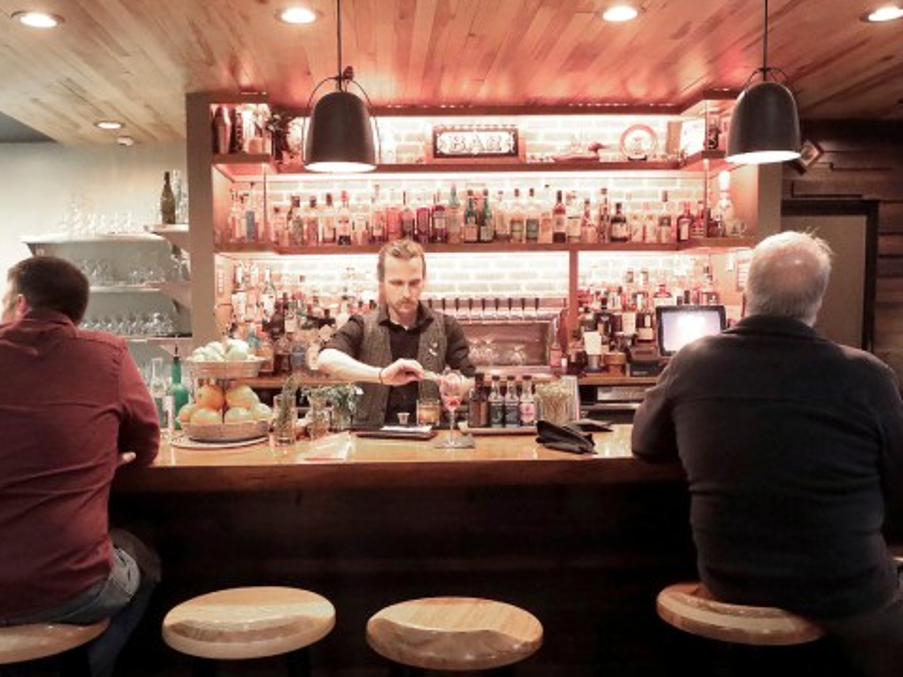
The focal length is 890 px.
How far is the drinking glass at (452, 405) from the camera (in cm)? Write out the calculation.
Opposite edges: (456, 372), (456, 448)
Physical span ≈ 24.7 cm
Span in the image = 448 - 372 = 76 px
Depth = focal length · physical span / span in the image = 890 · 24.7 / 76 = 289.2 cm
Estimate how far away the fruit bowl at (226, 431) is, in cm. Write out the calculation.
Opposite edges: (183, 435), (269, 430)
Physical span ≈ 27.6 cm
Span in the image = √((269 - 183)² + (435 - 430)²) = 86 px
Depth = focal length · physical span / span in the image = 890 · 27.6 / 86 = 285.6 cm
